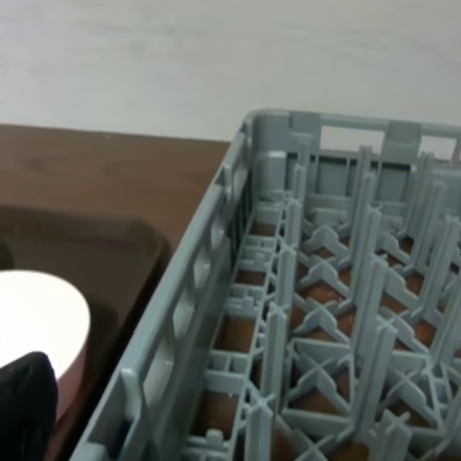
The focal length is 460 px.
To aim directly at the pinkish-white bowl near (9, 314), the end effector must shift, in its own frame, down.
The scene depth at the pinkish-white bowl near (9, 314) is 11.7 in.
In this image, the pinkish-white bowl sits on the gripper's left.
